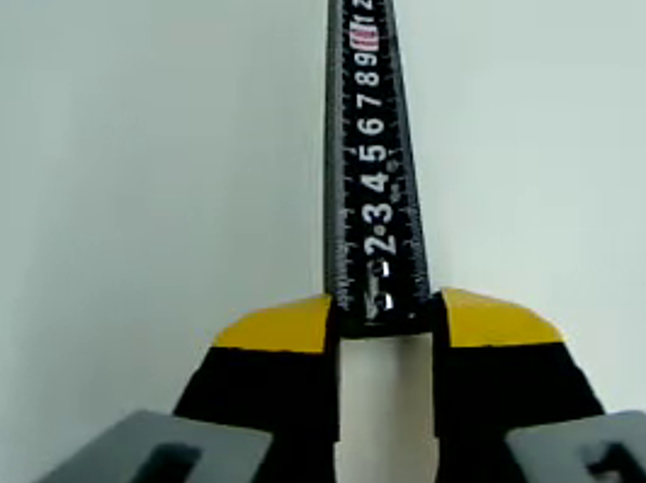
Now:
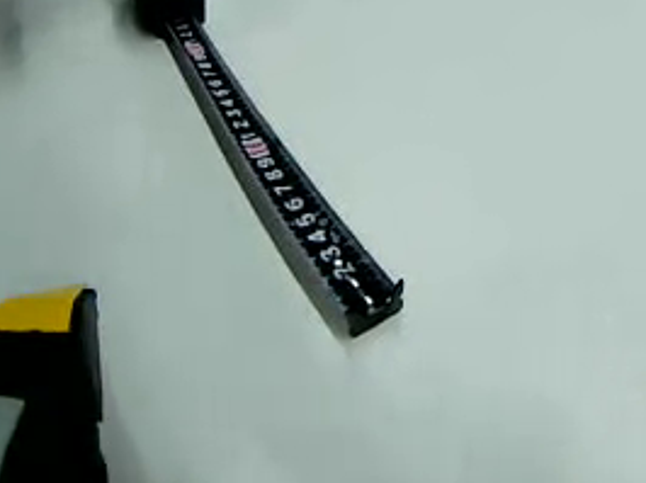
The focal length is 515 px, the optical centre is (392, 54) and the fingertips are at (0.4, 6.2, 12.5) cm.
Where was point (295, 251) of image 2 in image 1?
[336, 187]
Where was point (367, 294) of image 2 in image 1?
[391, 296]
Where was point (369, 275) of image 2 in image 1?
[408, 269]
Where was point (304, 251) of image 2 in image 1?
[345, 195]
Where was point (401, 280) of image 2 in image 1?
[441, 293]
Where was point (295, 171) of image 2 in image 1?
[394, 84]
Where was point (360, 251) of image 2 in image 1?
[415, 227]
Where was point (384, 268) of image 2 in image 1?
[430, 268]
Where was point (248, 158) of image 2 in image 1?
[347, 47]
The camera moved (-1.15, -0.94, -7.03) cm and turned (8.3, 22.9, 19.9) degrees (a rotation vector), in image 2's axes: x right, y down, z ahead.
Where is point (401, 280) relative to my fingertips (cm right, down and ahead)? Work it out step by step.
In image 1: (441, 293)
Lens distortion: significant, but it mostly cancels in the depth
With the camera's turn undone = (441, 293) rotated by (-8.3, -22.9, -19.9) degrees = (332, 396)
Disparity in y = 396 - 280 = 116 px
Pixels from centre = 396 - 54 = 342 px
Depth = (focal length × move down - pixels from centre × move ahead) / disparity = (515 × (-0.94) - 342 × (-7.03)) / 116 = (-484.1 - (-2404.26)) / 116 = 1920.16 / 116 = 16.6 cm
Right of the camera ≈ 0.3 cm
Down from the camera ≈ 7.8 cm
From the fingertips = (right, down, depth) - fingertips = (0.3, 7.8, 16.6) - (0.4, 6.2, 12.5) = (-0.1, 1.6, 4.1) cm
Between the fingers? no
